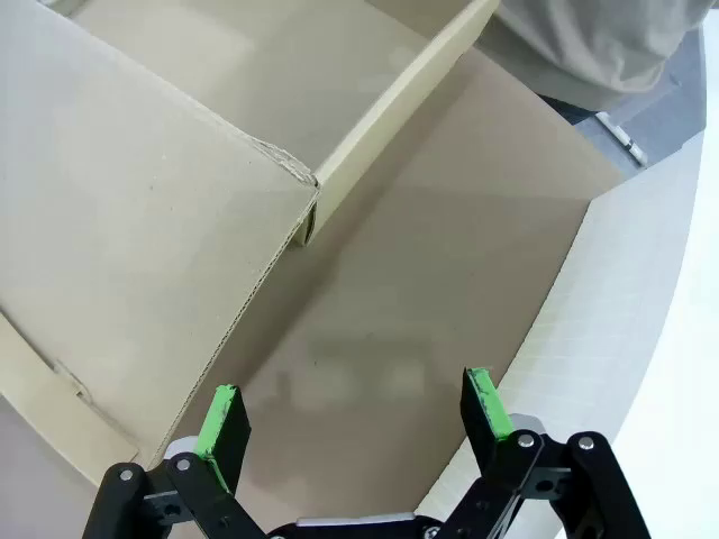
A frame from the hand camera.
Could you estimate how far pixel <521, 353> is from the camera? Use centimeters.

27.1 cm.

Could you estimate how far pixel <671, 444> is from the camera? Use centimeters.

24.7 cm.

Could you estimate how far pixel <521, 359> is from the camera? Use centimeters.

26.3 cm.

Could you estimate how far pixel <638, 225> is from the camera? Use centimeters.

21.1 cm.

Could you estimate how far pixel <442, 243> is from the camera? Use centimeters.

27.8 cm.

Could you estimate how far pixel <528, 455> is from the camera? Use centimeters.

8.8 cm.

